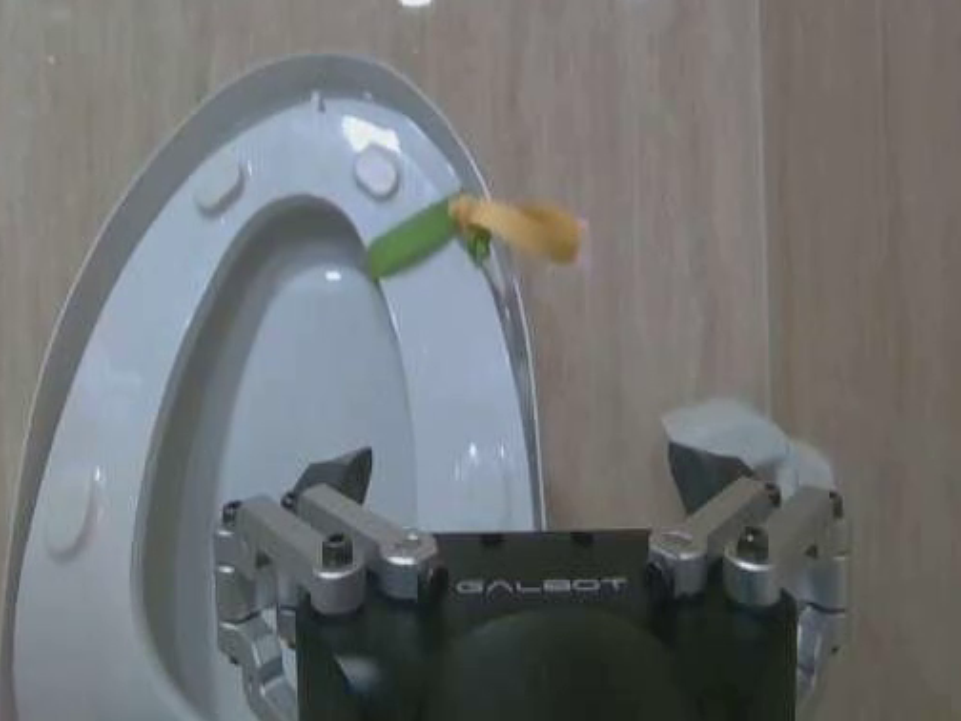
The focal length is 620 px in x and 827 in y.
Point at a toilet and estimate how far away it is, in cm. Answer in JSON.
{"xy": [229, 351], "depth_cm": 50.2}
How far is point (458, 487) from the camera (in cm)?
42.4
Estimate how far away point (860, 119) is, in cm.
55.6
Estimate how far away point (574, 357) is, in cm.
77.3
